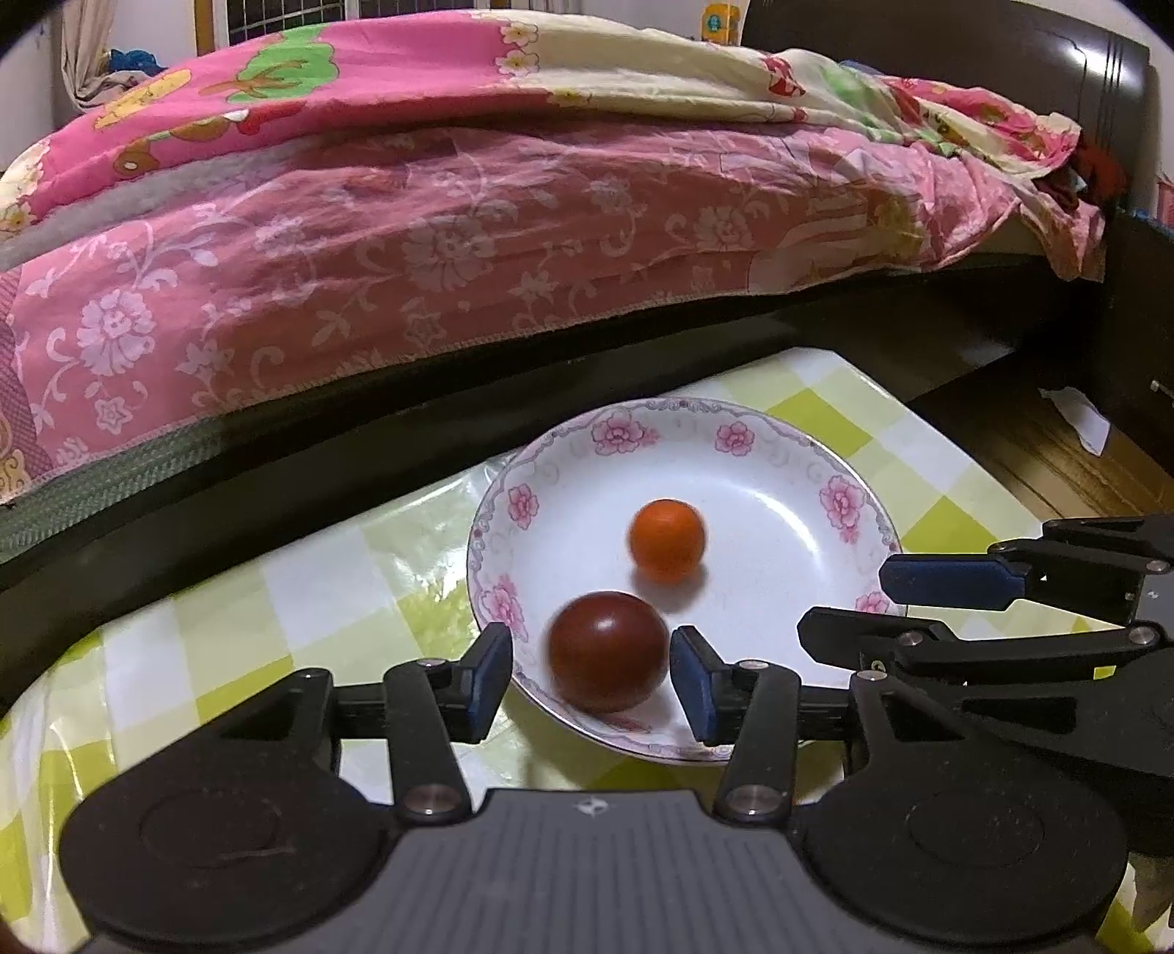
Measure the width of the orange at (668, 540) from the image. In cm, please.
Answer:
3.3 centimeters.
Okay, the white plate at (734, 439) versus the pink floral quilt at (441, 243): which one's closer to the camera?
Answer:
The pink floral quilt.
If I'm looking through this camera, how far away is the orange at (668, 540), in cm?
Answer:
21.7 centimeters.
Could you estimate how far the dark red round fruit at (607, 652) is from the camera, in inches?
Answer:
6.4 inches.
